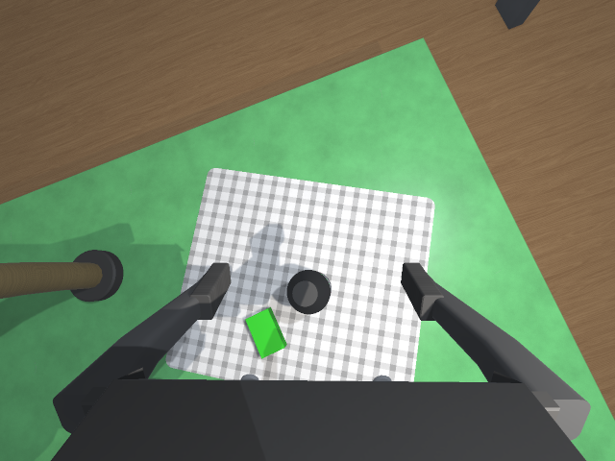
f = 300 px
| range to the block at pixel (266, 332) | 480 millimetres |
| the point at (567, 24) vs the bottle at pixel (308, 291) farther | the point at (567, 24) |
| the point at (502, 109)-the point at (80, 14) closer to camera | the point at (502, 109) |
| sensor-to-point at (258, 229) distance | 533 millimetres |
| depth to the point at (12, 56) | 1521 millimetres |
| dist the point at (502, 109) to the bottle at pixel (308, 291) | 1323 millimetres |
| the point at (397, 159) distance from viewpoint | 531 millimetres |
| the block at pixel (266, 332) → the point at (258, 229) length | 173 millimetres |
